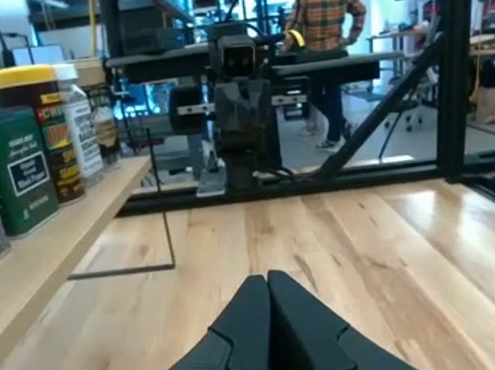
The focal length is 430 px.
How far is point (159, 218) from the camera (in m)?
0.740
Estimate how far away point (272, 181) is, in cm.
80.4
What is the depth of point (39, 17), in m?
4.498
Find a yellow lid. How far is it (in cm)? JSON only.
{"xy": [24, 74], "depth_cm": 32.6}
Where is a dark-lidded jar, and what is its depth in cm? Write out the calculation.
Location: (7, 133)
Endpoints: (0, 109), (36, 227)
Apparent span = sqrt((36 - 0)^2 + (227 - 109)^2) = 123 px
Real span ≈ 8.3 cm
Distance = focal length * real span / apparent span = 430 * 8.3 / 123 = 29.0 cm
